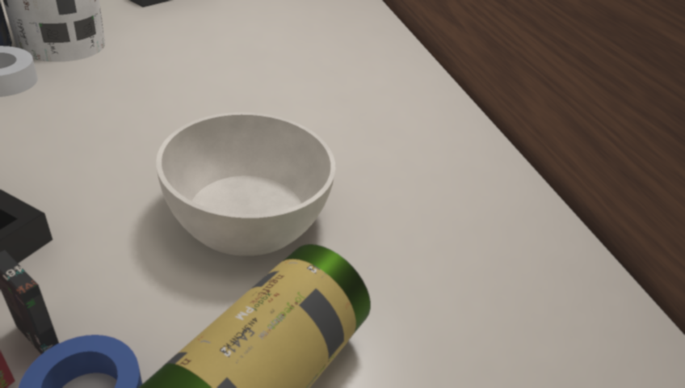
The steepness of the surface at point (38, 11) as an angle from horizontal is 90°.
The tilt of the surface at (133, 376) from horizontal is 1°.
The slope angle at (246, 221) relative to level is 90°.
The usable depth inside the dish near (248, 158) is 4.5 cm.
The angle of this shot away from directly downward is 51°.
